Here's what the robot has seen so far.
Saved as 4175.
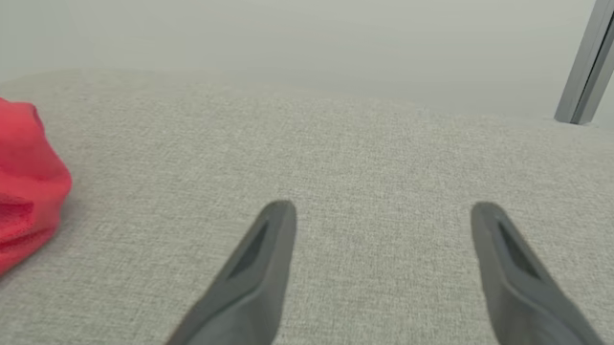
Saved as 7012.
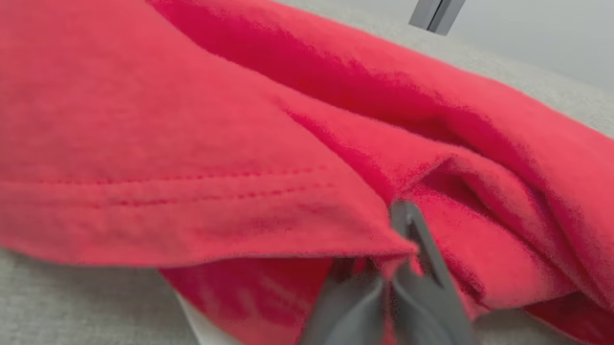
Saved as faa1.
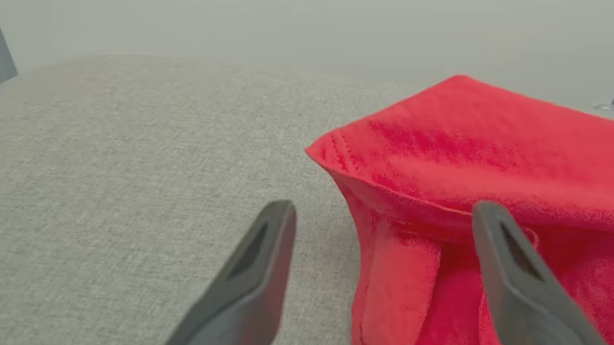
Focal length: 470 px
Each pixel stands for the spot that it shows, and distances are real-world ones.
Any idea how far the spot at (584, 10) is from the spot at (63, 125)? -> ~576 mm.
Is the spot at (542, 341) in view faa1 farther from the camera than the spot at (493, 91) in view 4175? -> No.
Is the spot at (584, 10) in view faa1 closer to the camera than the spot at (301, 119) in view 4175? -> No.
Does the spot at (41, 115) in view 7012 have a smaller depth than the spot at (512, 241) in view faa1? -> No.
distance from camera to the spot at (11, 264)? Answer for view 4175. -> ~232 mm.
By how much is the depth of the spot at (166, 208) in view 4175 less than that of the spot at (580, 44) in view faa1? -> 299 mm.
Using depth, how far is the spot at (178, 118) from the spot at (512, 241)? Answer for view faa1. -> ~272 mm.
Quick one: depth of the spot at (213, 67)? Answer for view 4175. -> ~759 mm.
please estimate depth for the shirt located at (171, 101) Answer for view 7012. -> ~105 mm.
